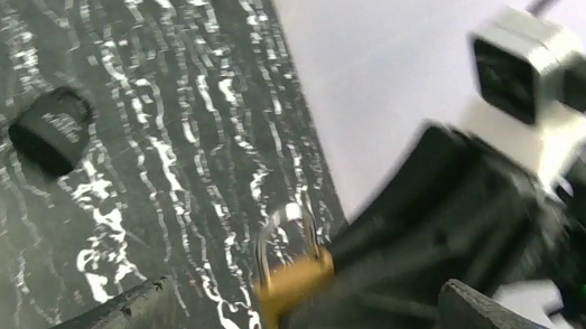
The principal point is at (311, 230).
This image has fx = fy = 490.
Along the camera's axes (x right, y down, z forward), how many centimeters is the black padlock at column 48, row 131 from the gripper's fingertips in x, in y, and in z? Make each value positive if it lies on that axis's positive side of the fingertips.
[-21.4, -10.0, 24.7]
